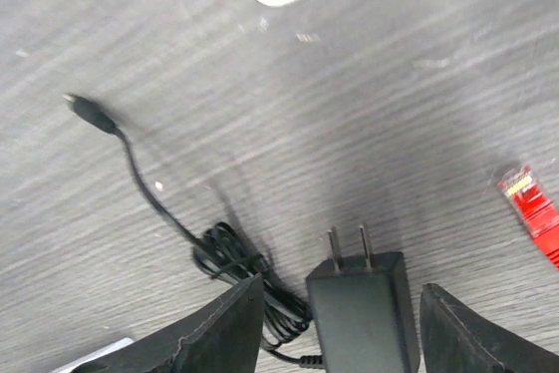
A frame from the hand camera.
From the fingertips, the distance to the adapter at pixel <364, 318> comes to 19 millimeters.
